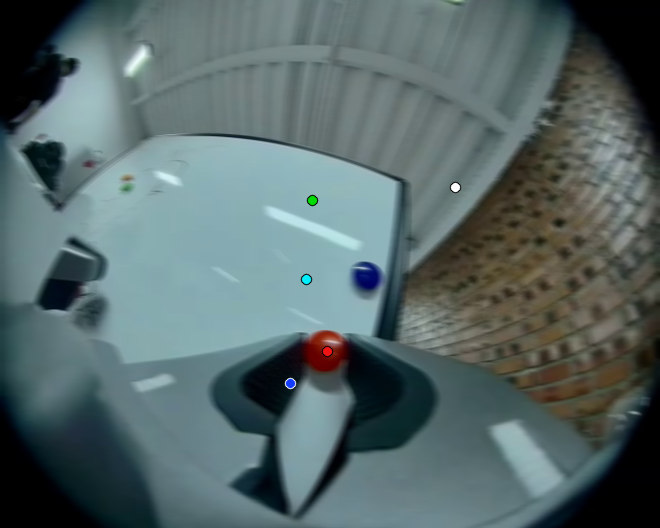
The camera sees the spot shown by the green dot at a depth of 21 centimeters.
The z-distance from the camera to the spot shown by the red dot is 10 centimeters.
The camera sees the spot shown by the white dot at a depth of 111 centimeters.
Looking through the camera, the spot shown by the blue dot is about 9 centimeters away.
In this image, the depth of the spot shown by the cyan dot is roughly 14 centimeters.
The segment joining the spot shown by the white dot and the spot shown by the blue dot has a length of 174 centimeters.
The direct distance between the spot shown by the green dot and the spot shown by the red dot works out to 19 centimeters.
